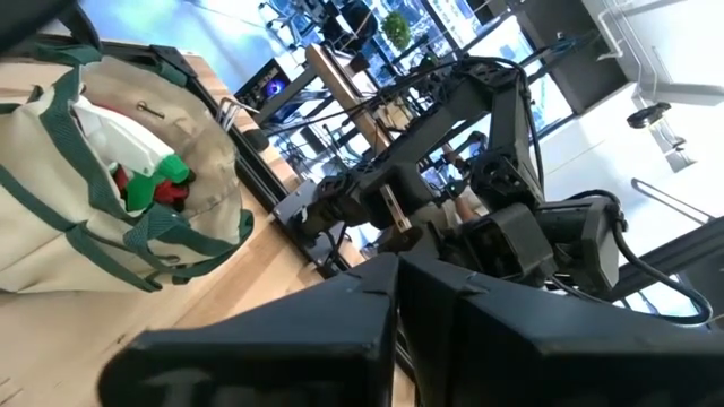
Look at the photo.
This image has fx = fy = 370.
> Could you tell me how far to the left or right the bag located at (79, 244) is from the fingers? I need it in millimeters. No need to be exact. Just the number. Count right as positive.
-194
> Along the approach axis only, how far from the fingertips to the bag? I need it in millimeters. No need to be exact. Just the number.
114
